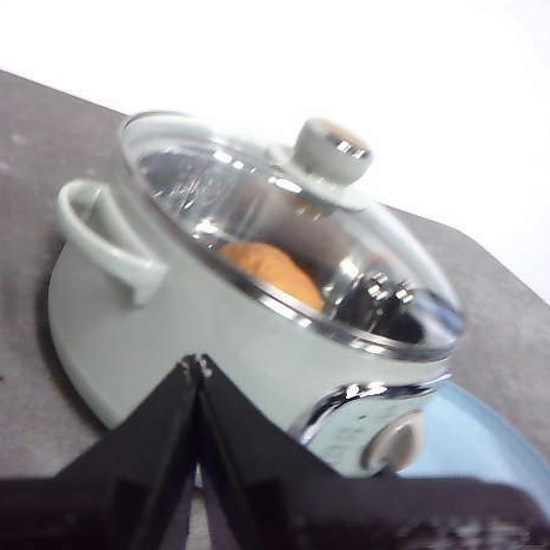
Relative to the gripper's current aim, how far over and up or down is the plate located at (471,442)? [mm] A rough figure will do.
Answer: right 240; down 243
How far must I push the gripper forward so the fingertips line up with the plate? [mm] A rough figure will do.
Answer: 278
